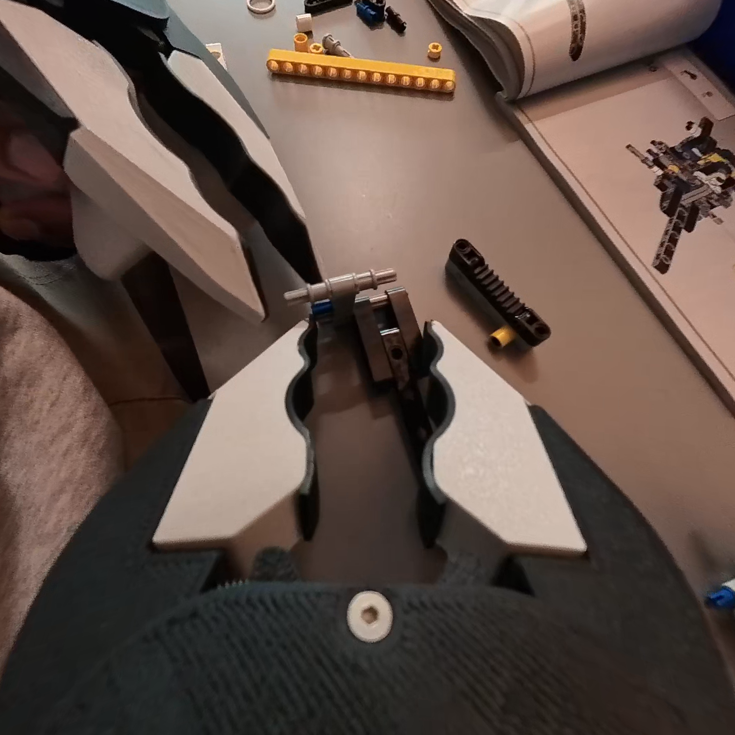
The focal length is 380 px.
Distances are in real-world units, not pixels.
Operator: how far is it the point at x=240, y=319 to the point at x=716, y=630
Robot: 21.5 centimetres
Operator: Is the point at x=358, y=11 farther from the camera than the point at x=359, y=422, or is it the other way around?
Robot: the point at x=358, y=11
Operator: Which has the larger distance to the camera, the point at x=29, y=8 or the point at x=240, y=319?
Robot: the point at x=240, y=319
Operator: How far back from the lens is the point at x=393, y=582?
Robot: 13.7 centimetres
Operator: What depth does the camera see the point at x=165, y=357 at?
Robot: 19.7 centimetres
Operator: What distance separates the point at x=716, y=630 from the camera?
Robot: 13.7 centimetres
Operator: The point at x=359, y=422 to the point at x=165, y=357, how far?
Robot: 11.5 centimetres
